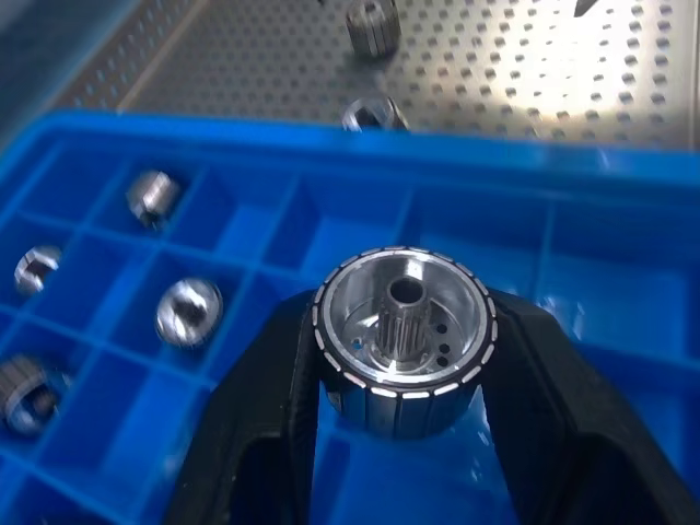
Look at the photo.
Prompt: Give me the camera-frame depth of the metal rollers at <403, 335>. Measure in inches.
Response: approx. 3.2 inches

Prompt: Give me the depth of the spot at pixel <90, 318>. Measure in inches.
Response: approx. 9.1 inches

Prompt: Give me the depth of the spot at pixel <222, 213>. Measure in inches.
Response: approx. 9.3 inches

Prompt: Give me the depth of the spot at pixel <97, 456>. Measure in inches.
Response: approx. 7.5 inches

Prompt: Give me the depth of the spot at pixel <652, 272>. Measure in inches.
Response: approx. 6.6 inches

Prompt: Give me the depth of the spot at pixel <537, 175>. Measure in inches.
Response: approx. 6.0 inches

